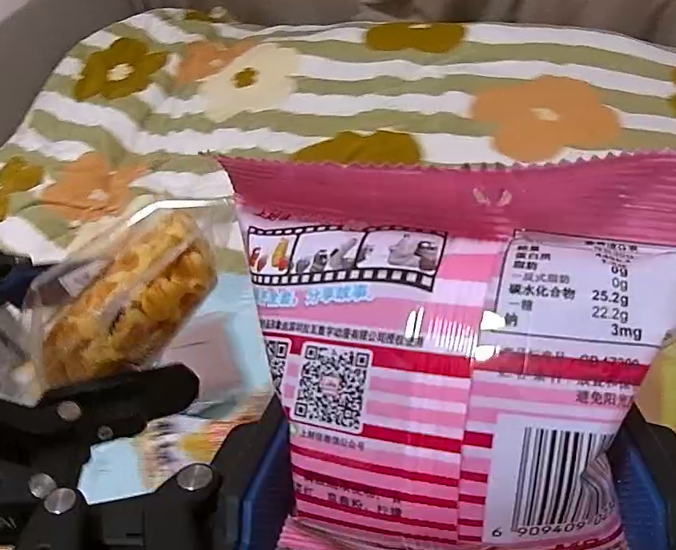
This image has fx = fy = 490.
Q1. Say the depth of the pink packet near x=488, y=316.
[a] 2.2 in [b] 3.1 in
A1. b

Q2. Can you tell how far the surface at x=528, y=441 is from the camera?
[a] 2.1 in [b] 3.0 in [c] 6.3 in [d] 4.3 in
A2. b

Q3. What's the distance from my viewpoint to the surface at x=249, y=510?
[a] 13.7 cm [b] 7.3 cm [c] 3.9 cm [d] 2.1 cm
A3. b

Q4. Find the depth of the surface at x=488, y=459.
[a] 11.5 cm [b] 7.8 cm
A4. b

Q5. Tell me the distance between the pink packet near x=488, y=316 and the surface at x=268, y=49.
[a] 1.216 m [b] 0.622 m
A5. a

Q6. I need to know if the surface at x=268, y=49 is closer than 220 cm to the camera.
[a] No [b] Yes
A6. b

